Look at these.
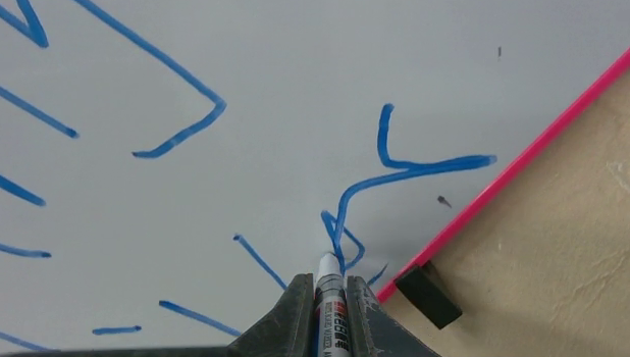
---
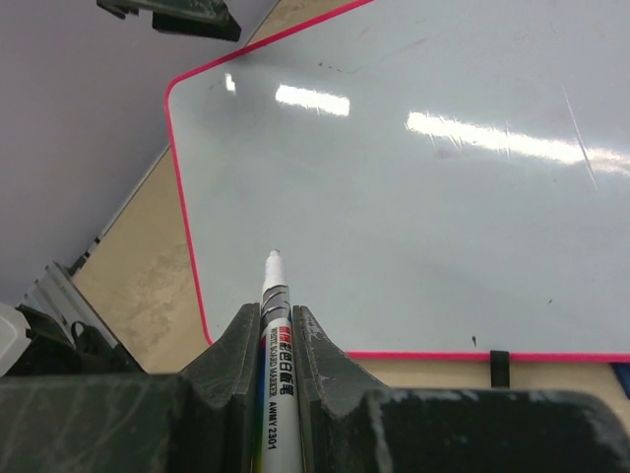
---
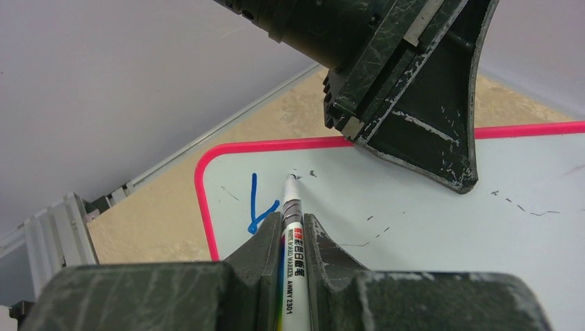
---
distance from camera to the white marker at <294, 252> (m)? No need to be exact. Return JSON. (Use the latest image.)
{"result_m": 0.09}
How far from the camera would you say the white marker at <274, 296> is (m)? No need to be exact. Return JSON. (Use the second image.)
{"result_m": 0.14}
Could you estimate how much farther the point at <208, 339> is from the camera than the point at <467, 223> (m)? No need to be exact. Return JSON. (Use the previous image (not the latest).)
{"result_m": 0.13}
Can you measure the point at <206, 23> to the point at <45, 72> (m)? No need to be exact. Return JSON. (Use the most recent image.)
{"result_m": 0.24}
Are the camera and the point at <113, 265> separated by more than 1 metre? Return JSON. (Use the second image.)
{"result": false}
